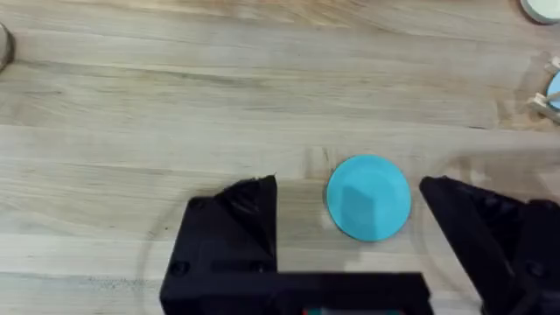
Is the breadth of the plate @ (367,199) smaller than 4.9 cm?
no
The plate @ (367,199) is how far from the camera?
approx. 431 mm
